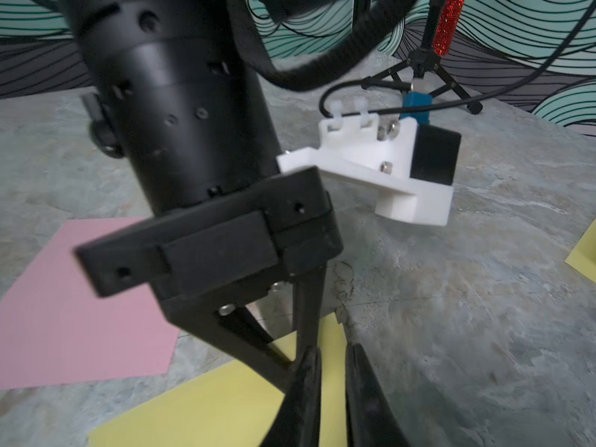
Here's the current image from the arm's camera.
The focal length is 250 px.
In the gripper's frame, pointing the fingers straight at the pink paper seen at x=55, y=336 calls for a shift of 0.17 m left and 0.04 m down.
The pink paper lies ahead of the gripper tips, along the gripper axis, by 0.04 m.
